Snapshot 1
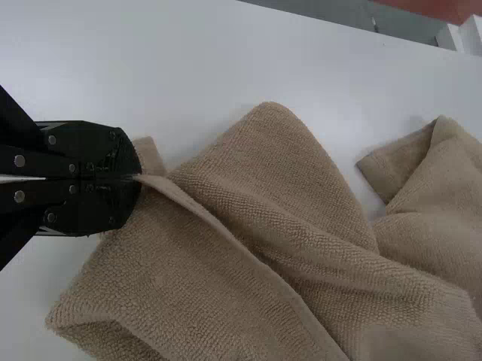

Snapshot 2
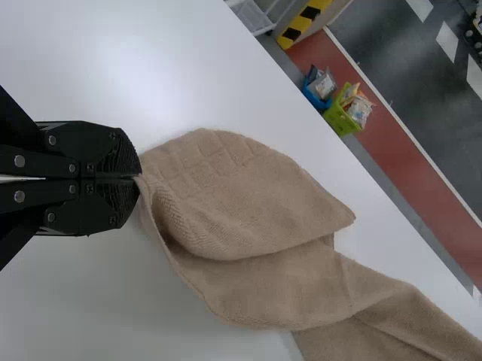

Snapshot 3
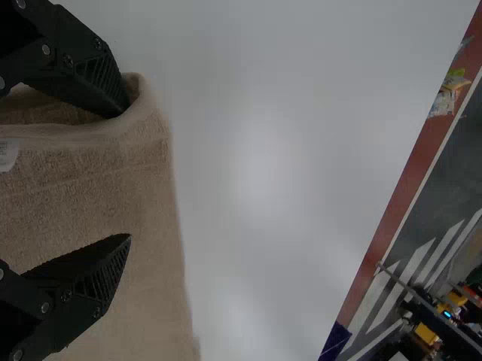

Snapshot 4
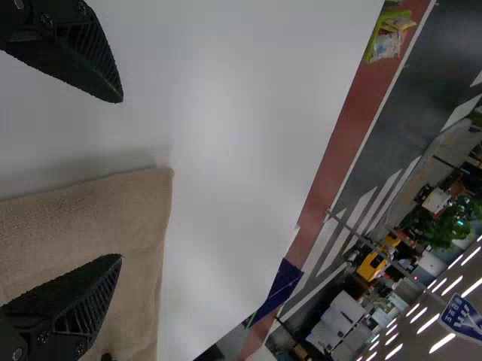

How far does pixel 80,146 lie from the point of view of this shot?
Pixel 80,146 appears at a camera distance of 25.4 cm.

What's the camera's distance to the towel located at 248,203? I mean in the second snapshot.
The towel located at 248,203 appears at a camera distance of 35.9 cm.

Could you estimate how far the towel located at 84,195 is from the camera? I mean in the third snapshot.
From the look of it, the towel located at 84,195 is 21.3 cm from the camera.

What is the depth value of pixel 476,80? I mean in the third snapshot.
The camera depth at pixel 476,80 is 242.9 cm.

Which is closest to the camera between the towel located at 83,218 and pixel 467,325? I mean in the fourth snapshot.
Of the towel located at 83,218 and pixel 467,325, the shallower in depth is the towel located at 83,218.

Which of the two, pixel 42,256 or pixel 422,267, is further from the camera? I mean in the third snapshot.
Depth comparison of pixel 42,256 and pixel 422,267: the farther is pixel 422,267.

